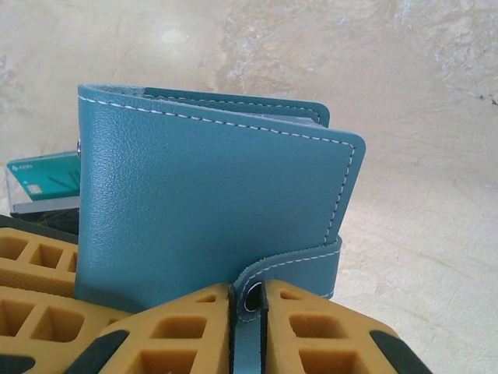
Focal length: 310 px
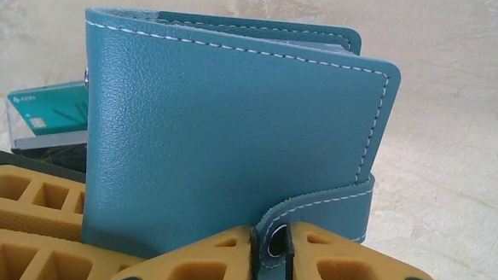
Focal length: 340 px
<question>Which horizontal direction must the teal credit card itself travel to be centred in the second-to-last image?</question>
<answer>Right.</answer>
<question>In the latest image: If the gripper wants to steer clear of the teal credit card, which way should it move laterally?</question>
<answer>Right.</answer>
